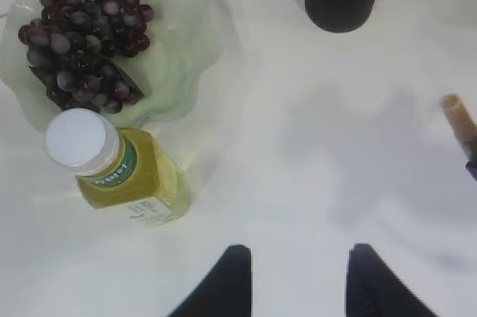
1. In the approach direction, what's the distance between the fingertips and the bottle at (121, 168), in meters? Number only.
0.198
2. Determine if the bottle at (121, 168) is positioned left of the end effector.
Yep
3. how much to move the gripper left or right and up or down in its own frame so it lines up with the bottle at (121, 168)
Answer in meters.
left by 0.120 / down by 0.054
